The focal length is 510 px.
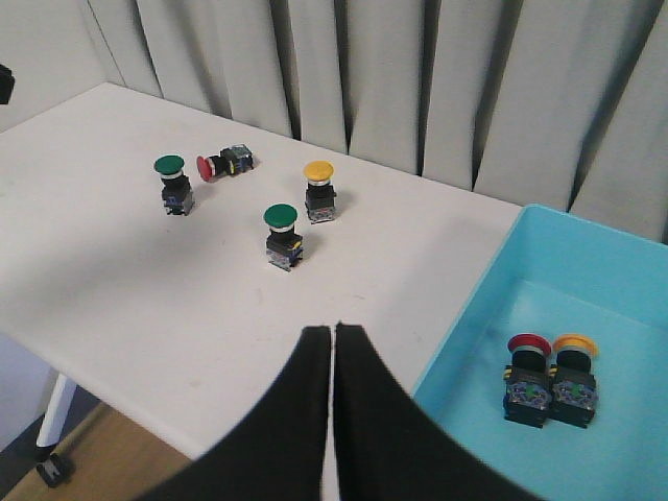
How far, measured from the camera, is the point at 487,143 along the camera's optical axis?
66.8 centimetres

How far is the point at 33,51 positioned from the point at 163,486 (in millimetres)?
1019

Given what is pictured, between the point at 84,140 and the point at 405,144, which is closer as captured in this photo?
the point at 405,144

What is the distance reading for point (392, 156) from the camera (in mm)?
775

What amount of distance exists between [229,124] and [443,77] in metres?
0.405

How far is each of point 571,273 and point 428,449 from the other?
0.549 metres

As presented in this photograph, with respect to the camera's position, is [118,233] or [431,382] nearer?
[431,382]

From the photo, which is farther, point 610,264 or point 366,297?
point 366,297

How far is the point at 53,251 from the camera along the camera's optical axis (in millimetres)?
665

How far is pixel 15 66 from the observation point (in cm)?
86.4

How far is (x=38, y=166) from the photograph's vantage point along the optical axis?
2.649ft

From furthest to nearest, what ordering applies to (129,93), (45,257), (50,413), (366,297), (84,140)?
(50,413) → (129,93) → (84,140) → (45,257) → (366,297)

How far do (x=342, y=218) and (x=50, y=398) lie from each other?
0.824 metres

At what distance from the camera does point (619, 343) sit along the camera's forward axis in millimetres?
527

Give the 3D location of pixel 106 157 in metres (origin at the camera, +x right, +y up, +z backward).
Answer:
(-0.356, 0.129, -0.824)

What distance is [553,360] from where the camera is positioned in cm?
48.6

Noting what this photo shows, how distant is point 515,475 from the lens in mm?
437

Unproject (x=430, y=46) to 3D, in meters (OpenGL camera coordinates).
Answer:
(0.125, 0.240, -0.648)

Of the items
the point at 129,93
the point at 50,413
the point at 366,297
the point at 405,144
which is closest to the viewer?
the point at 366,297

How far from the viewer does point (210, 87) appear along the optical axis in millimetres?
913

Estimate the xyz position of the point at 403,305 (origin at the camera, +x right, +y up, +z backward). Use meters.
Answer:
(0.083, -0.077, -0.589)

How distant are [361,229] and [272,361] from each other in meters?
0.229

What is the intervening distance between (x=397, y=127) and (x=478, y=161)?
0.405 ft
